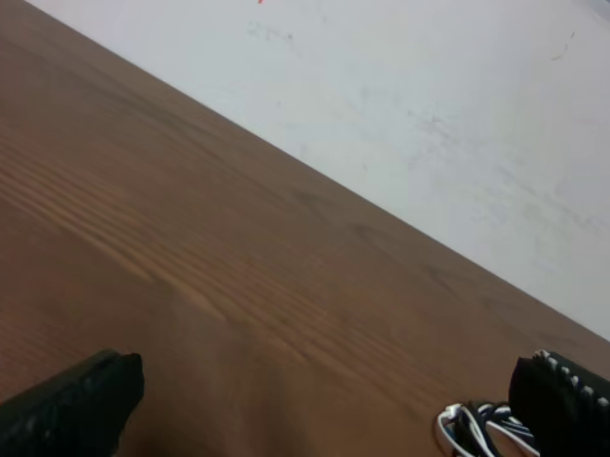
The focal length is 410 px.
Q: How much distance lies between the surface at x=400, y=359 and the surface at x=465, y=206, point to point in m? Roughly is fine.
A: They're about 0.30 meters apart.
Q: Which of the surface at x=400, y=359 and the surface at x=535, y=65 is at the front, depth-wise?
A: Going with the surface at x=400, y=359.
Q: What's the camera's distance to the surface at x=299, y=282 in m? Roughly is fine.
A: Looks like 0.40 meters.
